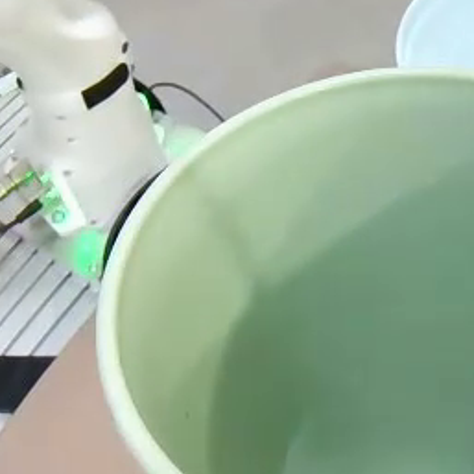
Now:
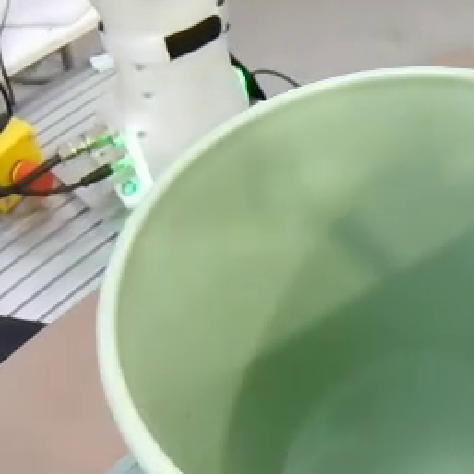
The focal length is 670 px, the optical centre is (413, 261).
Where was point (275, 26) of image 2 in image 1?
out of view
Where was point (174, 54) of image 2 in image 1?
[90, 104]
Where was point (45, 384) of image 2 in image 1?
[55, 425]
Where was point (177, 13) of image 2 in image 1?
[90, 69]
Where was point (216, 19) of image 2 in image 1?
[124, 66]
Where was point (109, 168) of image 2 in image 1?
[39, 202]
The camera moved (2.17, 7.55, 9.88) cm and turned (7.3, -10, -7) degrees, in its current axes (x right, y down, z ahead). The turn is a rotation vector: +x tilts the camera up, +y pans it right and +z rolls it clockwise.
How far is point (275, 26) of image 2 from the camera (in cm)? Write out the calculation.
In image 1: out of view, so can't triangulate
Depth ≈ 232.5 cm
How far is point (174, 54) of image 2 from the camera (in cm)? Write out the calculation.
In image 1: (90, 104)
Lens distortion: too large to triangulate
Depth ≈ 53.6 cm
